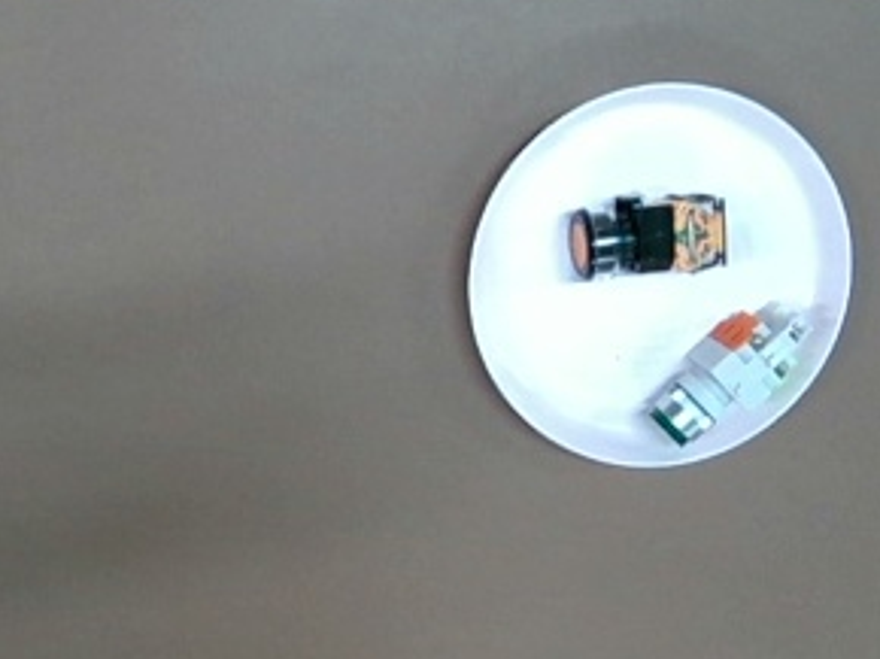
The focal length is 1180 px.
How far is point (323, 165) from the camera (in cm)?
56.2
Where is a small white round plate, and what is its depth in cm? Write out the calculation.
Location: (575, 347)
Edges: (520, 414), (799, 135)
Apparent size = √((799 − 520)² + (414 − 135)²) = 395 px
Physical size ≈ 18.7 cm
Depth = focal length × physical size / apparent size = 1180 × 18.7 / 395 = 55.9 cm
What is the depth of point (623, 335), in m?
0.582
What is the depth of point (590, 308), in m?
0.578
